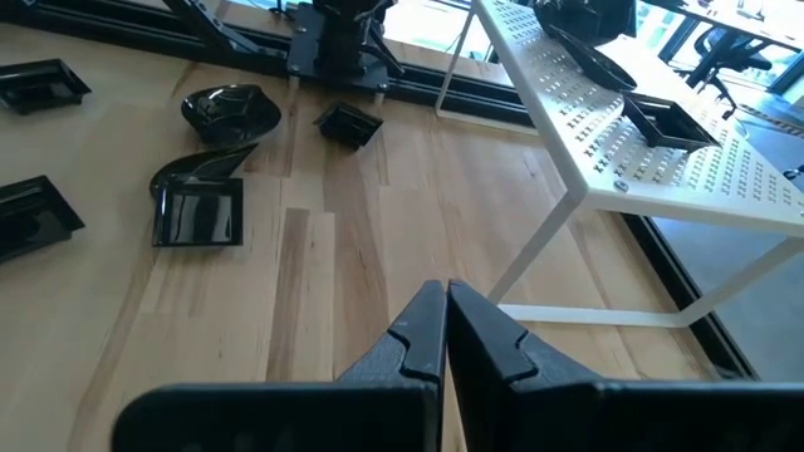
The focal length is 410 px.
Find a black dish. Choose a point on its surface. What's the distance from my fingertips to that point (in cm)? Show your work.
Where the fingertips would meet: at (450, 296), depth ≈ 10.9 cm
Black dish: at (230, 112), depth ≈ 40.1 cm
Ahead = object depth - fingertip depth = 40.1 - 10.9 = 29.2 cm
Right of the fingertips ≈ -18.8 cm
Down from the fingertips ≈ -13.1 cm
Straight-line distance = sqrt(ahead^2 + right^2 + down^2) = sqrt(29.2^2 + (-18.8)^2 + (-13.1)^2) = 37.1 cm
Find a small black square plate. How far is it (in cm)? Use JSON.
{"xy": [199, 201], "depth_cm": 32.7}
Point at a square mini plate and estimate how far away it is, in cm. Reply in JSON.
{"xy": [40, 220], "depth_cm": 28.2}
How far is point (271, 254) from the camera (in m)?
0.332
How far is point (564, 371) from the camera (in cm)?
6.1
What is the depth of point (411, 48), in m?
0.646
